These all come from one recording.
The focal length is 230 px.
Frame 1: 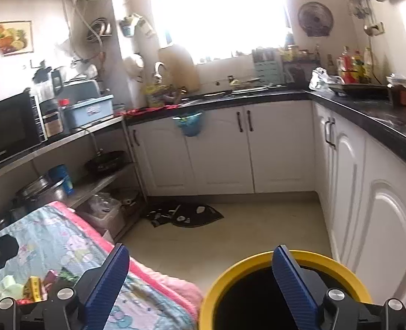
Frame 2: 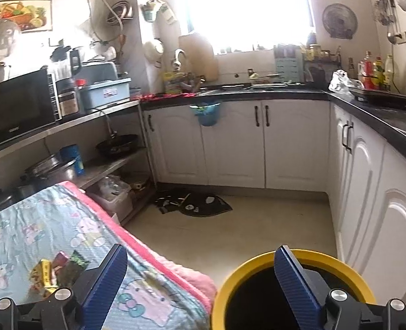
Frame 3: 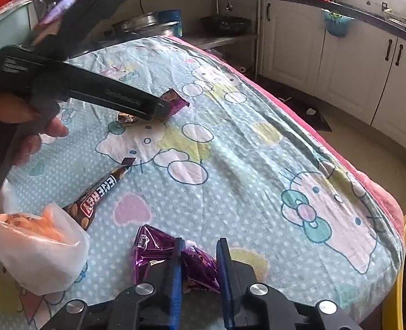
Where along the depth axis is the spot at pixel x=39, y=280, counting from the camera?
0.10 m

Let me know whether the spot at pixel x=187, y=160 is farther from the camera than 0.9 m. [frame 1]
yep

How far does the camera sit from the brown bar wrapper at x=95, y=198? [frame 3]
0.17 m

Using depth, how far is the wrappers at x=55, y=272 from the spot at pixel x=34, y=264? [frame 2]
0.11 m

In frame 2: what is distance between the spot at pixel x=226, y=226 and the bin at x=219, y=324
1.11 m

